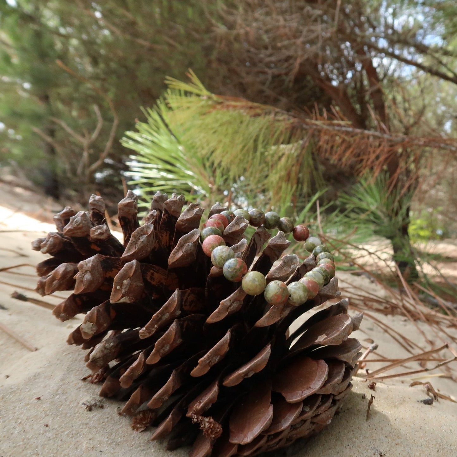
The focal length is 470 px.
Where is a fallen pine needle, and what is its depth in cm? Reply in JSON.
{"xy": [409, 360], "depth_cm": 27.3}
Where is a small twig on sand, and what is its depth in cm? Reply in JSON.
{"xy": [32, 300], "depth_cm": 32.0}
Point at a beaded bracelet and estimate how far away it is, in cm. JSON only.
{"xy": [257, 278], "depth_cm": 20.7}
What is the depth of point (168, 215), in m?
0.239
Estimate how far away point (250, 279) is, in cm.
20.7
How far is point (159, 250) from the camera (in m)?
0.234
